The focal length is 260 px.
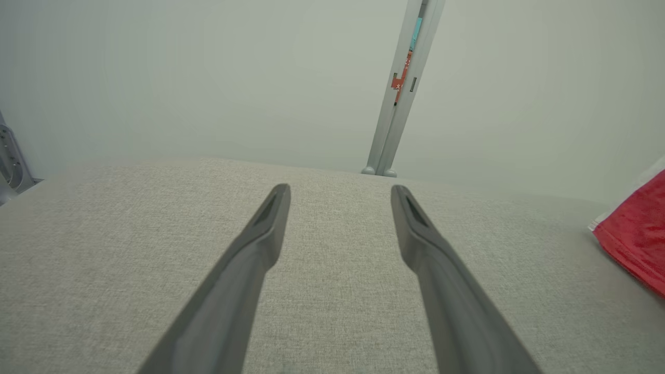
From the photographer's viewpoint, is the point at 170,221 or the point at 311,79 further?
the point at 311,79

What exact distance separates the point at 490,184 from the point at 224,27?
2.786ft

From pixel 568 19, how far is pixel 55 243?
98.5 centimetres

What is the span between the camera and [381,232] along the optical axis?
0.283m

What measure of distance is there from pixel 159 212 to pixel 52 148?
0.711 meters

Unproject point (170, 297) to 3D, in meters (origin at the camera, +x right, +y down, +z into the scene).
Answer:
(-0.121, 0.090, 0.185)

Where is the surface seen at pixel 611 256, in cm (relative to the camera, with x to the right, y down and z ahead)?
(37.1, 10.5, 31.7)

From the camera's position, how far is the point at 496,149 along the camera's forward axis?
0.736 m

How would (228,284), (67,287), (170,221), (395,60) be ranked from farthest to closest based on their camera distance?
(395,60), (170,221), (67,287), (228,284)

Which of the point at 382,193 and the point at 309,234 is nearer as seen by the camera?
the point at 309,234

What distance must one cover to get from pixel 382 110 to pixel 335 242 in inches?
19.16

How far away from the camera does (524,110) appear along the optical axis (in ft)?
2.235

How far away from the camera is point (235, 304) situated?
0.201 ft

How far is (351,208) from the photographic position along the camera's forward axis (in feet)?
1.041

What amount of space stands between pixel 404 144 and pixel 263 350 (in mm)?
639

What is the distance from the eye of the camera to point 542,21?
0.573 metres

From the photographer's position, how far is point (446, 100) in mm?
658

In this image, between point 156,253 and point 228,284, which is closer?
point 228,284

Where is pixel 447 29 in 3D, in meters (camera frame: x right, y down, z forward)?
(0.265, -0.341, 0.577)

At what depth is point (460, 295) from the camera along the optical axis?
62mm

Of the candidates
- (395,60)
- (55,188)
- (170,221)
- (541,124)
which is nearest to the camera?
(170,221)

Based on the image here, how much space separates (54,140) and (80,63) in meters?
0.245

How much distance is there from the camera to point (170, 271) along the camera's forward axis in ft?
0.669
